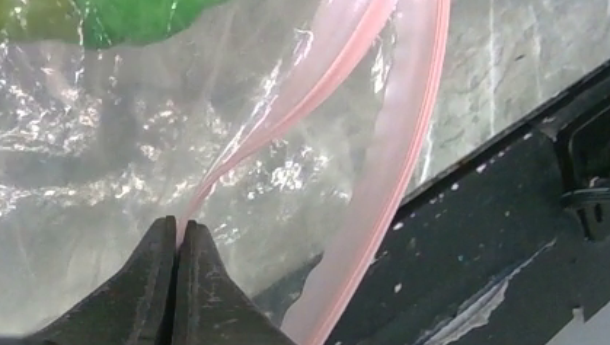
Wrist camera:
Question: distance from camera to the spot at x=341, y=335?
A. 56.9 centimeters B. 29.6 centimeters C. 109.2 centimeters D. 15.4 centimeters
Answer: B

Question: Judging from the image, how far is the spot at x=476, y=29 from the spot at x=134, y=77?
A. 18.7 centimeters B. 8.9 centimeters
Answer: A

Question: Need the closer of the spot at x=305, y=66 and the spot at x=476, y=29 to the camera.
A. the spot at x=305, y=66 B. the spot at x=476, y=29
Answer: A

Question: Of the spot at x=268, y=216 and the spot at x=134, y=77, which has the smaller depth?
A. the spot at x=268, y=216 B. the spot at x=134, y=77
Answer: B

